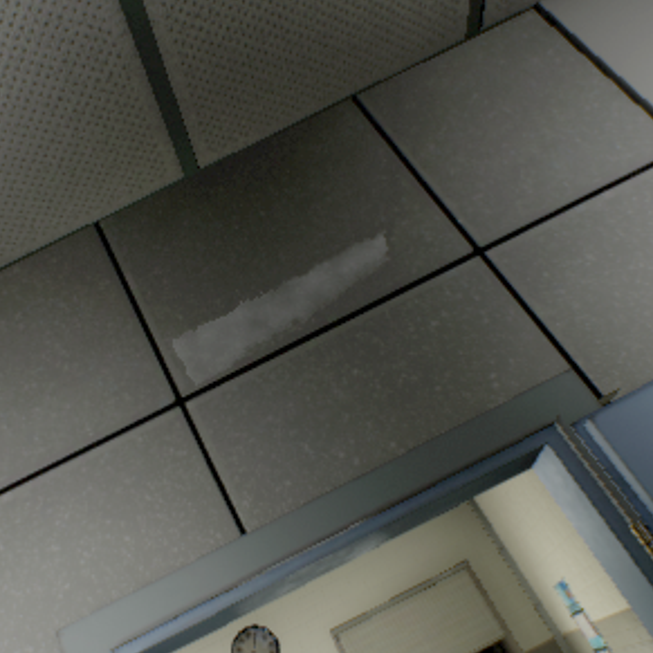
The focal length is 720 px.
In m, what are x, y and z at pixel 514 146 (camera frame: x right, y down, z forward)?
(0.53, -0.52, 2.23)

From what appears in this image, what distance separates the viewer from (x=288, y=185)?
7.31 ft

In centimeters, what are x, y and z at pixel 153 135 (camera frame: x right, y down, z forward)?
(-51, -55, 205)

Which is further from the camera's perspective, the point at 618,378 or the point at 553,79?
the point at 553,79

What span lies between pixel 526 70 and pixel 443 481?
53.1 inches

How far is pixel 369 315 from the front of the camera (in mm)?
1997

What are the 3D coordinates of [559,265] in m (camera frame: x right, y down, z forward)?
(0.61, -0.16, 2.03)

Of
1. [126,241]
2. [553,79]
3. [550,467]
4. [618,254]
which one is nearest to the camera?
[550,467]

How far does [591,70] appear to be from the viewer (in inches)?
92.1

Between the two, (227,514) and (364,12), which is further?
(364,12)

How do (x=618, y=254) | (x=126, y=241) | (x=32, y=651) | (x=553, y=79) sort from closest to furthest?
(x=32, y=651), (x=618, y=254), (x=126, y=241), (x=553, y=79)

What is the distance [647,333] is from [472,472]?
1.89 ft

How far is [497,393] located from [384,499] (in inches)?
15.7

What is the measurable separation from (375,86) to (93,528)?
1.61 m

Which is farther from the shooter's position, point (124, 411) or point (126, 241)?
point (126, 241)

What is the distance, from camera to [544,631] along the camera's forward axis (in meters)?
6.18

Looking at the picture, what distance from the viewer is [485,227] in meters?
2.10

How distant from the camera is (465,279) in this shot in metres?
2.03

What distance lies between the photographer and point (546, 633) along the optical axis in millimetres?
6171

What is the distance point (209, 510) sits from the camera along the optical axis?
1.77 metres

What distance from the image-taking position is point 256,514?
1.75 meters

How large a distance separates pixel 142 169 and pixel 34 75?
0.47 metres

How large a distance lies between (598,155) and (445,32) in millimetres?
606
